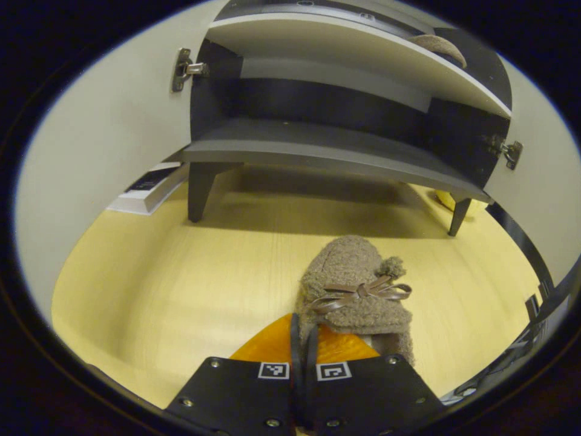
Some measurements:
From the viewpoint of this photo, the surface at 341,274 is 14 cm away.
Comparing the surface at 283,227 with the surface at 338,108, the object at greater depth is the surface at 338,108.
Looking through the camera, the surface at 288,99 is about 35 cm away.
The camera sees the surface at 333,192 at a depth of 37 cm.
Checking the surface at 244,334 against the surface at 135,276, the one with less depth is the surface at 244,334.
